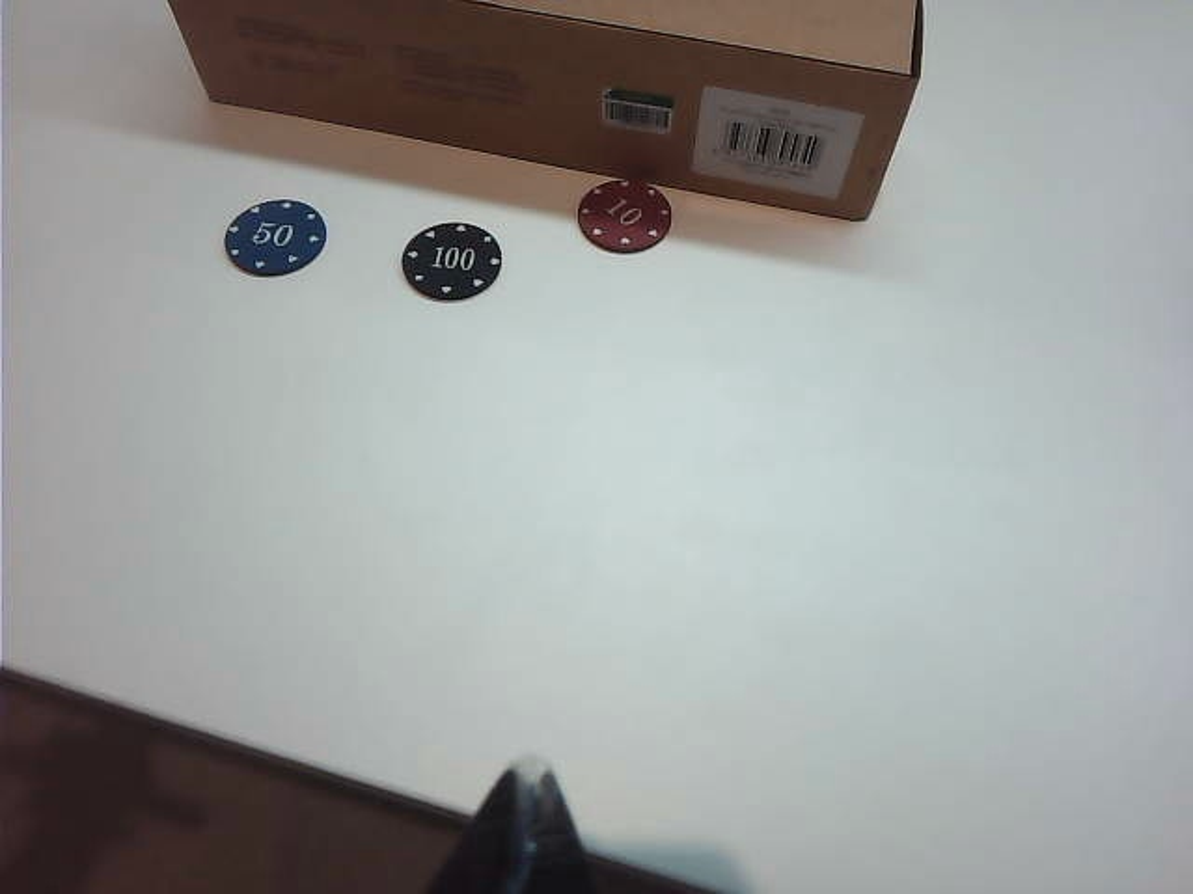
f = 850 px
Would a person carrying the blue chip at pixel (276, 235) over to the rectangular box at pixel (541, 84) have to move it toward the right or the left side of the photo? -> right
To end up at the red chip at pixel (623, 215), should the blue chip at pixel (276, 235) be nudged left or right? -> right
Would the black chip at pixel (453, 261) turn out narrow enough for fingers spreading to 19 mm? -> no
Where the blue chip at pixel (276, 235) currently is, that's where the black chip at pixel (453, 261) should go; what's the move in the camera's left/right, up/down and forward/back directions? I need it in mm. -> 70 mm to the left, 11 mm up, 5 mm forward
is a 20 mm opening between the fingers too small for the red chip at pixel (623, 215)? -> yes
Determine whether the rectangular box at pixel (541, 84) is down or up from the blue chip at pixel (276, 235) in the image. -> up
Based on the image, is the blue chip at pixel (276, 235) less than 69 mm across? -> yes
